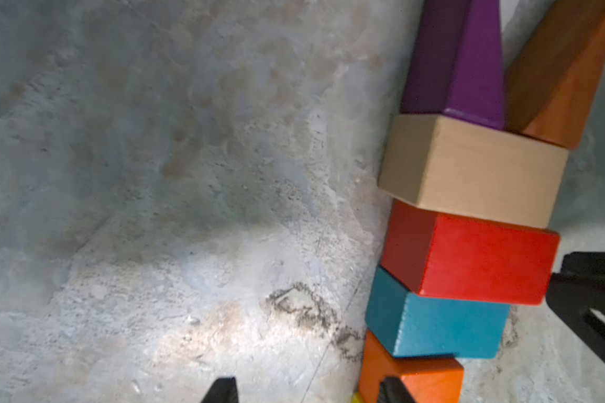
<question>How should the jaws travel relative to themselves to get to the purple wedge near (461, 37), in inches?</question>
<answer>Right 2.0 inches / up 3.1 inches / forward 2.3 inches.</answer>
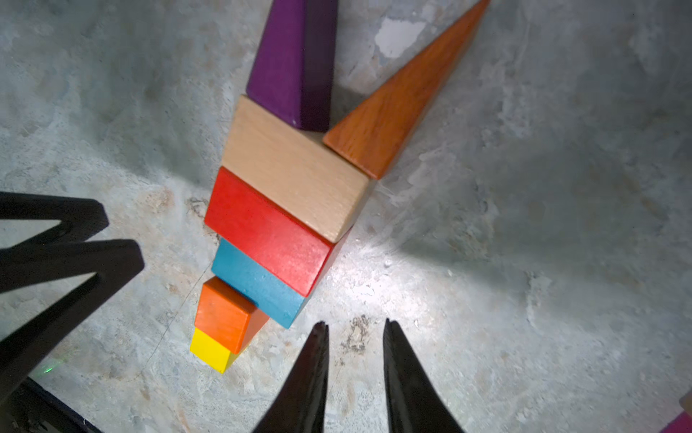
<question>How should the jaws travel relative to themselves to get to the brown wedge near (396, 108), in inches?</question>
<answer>Right 0.6 inches / up 3.2 inches / forward 1.0 inches.</answer>
